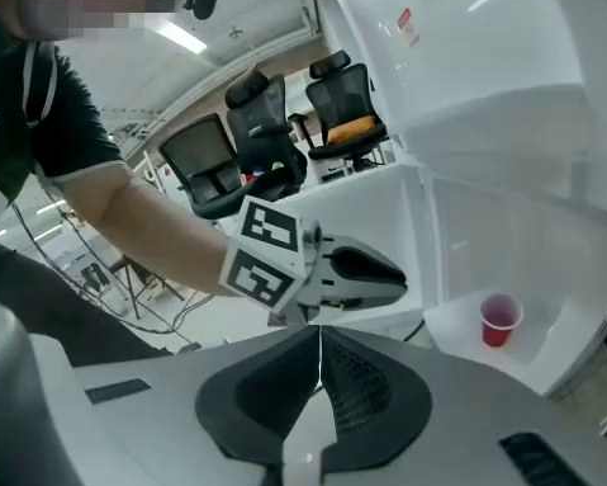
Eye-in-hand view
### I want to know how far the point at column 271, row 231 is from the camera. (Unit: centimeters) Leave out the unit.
16.2

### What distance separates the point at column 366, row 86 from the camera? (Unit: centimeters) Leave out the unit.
111.6

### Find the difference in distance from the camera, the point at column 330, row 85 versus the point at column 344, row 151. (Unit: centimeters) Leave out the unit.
22.4

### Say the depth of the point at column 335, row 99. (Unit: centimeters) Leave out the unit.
125.2

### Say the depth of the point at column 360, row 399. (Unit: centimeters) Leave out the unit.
6.7

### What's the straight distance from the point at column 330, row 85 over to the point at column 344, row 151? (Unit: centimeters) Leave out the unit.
75.2

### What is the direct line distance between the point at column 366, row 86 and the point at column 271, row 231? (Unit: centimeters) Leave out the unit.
156.4

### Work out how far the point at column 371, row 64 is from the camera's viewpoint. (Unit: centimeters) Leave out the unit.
18.8

